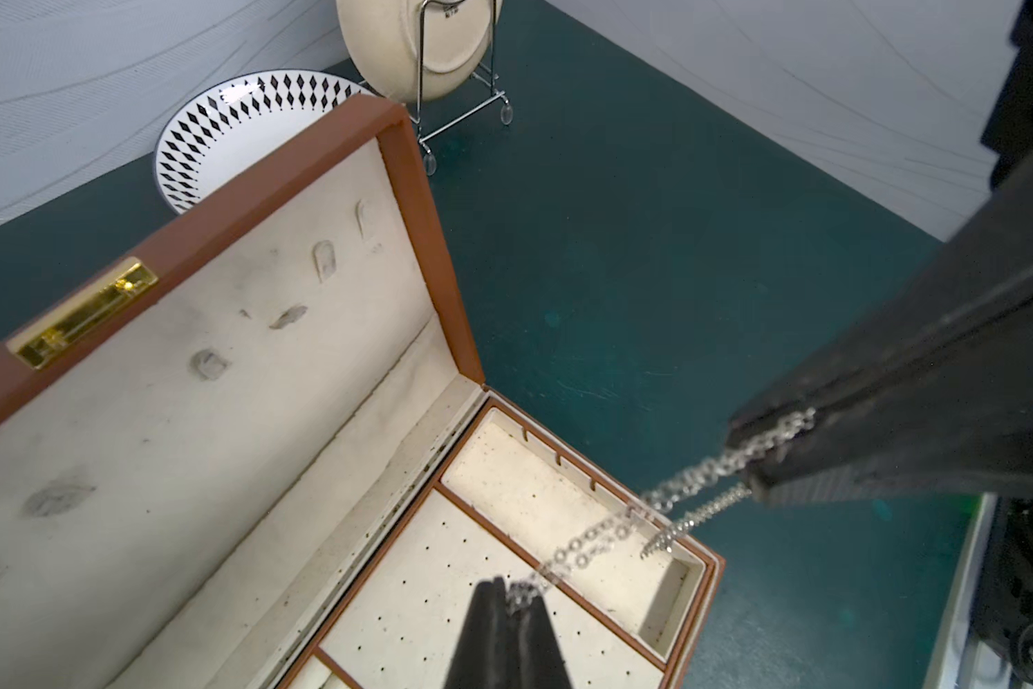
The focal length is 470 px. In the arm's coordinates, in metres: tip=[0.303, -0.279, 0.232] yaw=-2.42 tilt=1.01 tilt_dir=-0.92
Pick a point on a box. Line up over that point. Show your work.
Box: at (187, 520)
Spot straight below the gripper: (468, 629)
Gap right in the picture ≈ -0.113 m
Gap up in the picture ≈ 0.031 m
Picture right, in the arm's axes = (cos(yaw), sin(yaw)) = (cos(-2.42), sin(-2.42)) = (-0.751, -0.661)
Picture up, in the arm's axes = (-sin(yaw), cos(yaw)) = (0.661, -0.751)
Move = gap right × picture right + gap up × picture up = -0.113 × (-0.751, -0.661) + 0.031 × (0.661, -0.751) = (0.105, 0.051) m
Goal = tip + move = (0.303, -0.279) + (0.105, 0.051) = (0.408, -0.228) m
Length of the move = √(0.105² + 0.051²) = 0.117 m
Lined up before moving (within 0.02 m)? 0.117 ≥ 0.02, so no
